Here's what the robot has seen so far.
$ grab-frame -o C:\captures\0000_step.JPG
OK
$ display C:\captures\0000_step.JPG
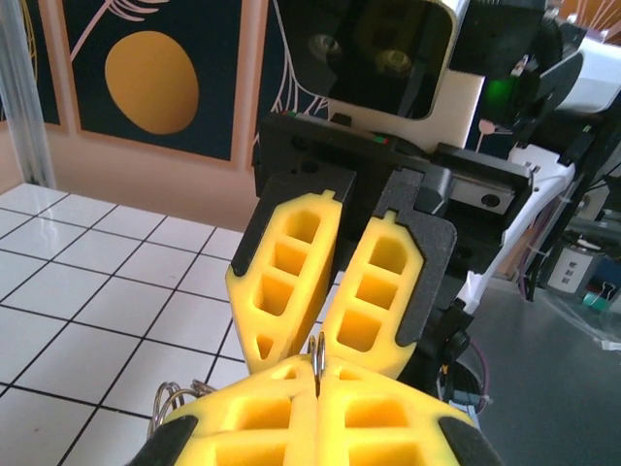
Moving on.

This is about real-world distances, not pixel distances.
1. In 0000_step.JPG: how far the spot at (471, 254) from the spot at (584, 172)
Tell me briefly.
Around 366 mm.
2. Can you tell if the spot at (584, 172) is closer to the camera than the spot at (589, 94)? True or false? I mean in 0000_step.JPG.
false
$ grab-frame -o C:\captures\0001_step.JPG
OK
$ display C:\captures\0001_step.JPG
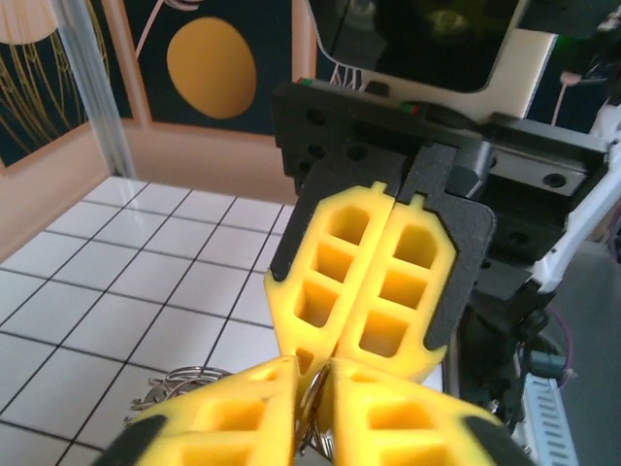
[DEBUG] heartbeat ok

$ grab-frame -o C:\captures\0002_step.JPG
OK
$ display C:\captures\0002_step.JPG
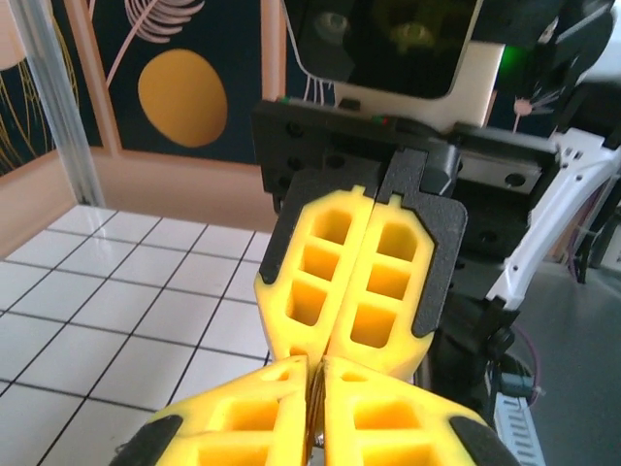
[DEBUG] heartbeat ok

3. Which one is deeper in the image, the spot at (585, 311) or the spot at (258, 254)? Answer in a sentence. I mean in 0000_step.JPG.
The spot at (585, 311) is the more distant one.
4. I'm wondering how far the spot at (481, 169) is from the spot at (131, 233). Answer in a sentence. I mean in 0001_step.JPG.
It comes to 693 mm.
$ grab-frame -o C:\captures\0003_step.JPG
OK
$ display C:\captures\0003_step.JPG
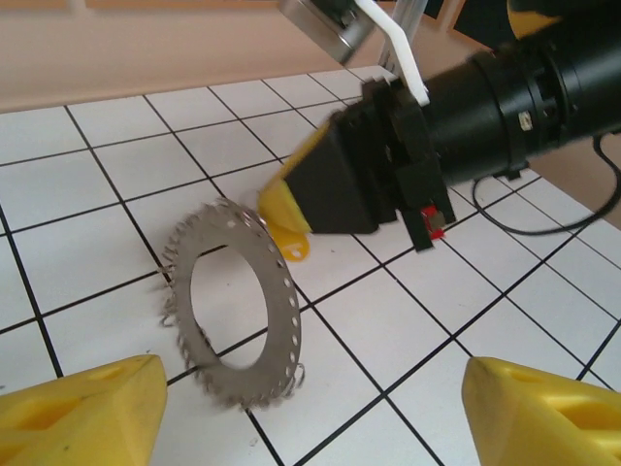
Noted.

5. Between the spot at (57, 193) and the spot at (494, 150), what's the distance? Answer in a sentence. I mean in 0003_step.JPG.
I get 403 mm.
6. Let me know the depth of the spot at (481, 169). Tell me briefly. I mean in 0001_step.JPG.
Somewhere near 104 mm.
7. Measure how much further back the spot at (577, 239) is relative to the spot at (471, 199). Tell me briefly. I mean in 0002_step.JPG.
551 mm.
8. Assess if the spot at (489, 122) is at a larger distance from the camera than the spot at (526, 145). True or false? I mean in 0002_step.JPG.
true
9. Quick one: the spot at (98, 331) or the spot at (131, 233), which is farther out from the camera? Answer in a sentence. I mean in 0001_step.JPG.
The spot at (131, 233) is the more distant one.
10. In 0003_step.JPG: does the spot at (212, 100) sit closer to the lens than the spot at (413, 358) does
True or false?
false
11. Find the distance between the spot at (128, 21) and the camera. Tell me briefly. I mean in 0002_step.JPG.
Estimated at 666 mm.
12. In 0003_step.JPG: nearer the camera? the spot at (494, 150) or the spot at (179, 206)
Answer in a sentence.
The closer one is the spot at (494, 150).
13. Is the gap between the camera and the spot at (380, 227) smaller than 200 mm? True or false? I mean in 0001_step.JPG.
true
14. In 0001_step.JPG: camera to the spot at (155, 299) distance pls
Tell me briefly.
574 mm.
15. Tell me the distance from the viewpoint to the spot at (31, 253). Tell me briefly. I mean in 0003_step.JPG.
337 mm.
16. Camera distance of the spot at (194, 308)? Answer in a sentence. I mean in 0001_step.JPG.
That's 565 mm.
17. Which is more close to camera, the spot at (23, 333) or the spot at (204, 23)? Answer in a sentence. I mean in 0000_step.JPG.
That would be the spot at (23, 333).
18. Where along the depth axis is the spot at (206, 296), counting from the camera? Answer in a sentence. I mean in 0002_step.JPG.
Its depth is about 616 mm.
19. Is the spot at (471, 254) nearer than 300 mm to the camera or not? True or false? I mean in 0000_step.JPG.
true
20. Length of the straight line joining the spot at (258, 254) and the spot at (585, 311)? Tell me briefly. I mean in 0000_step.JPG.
Best guess: 807 mm.
